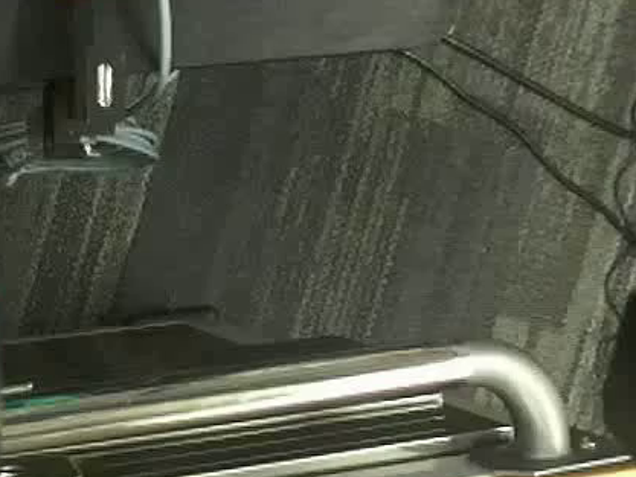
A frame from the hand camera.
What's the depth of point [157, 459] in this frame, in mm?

525

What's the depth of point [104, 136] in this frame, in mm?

572

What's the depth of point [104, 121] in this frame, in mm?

558

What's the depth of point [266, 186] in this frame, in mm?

1490

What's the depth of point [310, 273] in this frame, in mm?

1517

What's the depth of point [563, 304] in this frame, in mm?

1673

